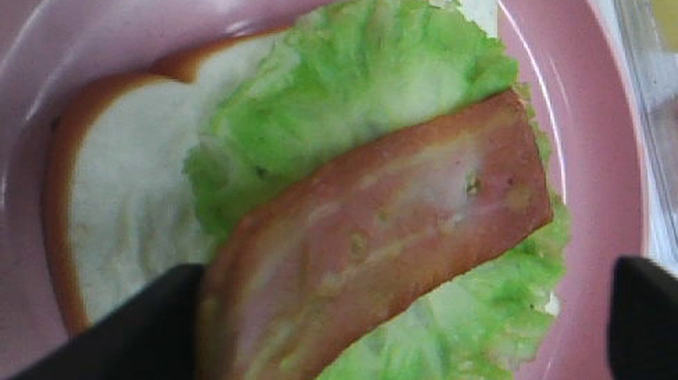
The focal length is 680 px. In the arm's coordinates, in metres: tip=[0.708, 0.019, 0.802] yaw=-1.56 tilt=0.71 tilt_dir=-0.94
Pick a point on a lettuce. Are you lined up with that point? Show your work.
Lettuce: at (378, 63)
Going straight down, the gripper lands at: (345, 287)
Error right in the picture ≈ 0.025 m
Error up in the picture ≈ 0.050 m
Picture right, in the arm's axes = (cos(yaw), sin(yaw)) = (cos(-1.56), sin(-1.56)) = (0.011, -1.000)
Picture up, in the arm's axes = (-sin(yaw), cos(yaw)) = (1.000, 0.011)
Move = error right × picture right + error up × picture up = 0.025 × (0.011, -1.000) + 0.050 × (1.000, 0.011) = (0.050, -0.024) m
New position = tip + move = (0.708, 0.019) + (0.050, -0.024) = (0.758, -0.005) m
Distance to move = √(0.050² + (-0.024)²) = 0.055 m
Lined up (within 0.02 m)? 0.055 ≥ 0.02, so no
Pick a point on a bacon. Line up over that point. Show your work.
Bacon: at (421, 204)
Going straight down, the gripper lands at: (345, 287)
Error right in the picture ≈ 0.033 m
Error up in the picture ≈ 0.015 m
Picture right, in the arm's axes = (cos(yaw), sin(yaw)) = (cos(-1.56), sin(-1.56)) = (0.011, -1.000)
Picture up, in the arm's axes = (-sin(yaw), cos(yaw)) = (1.000, 0.011)
Move = error right × picture right + error up × picture up = 0.033 × (0.011, -1.000) + 0.015 × (1.000, 0.011) = (0.015, -0.033) m
New position = tip + move = (0.708, 0.019) + (0.015, -0.033) = (0.723, -0.014) m
Distance to move = √(0.015² + (-0.033)²) = 0.036 m
Lined up before the move (within 0.02 m)? 0.036 ≥ 0.02, so no
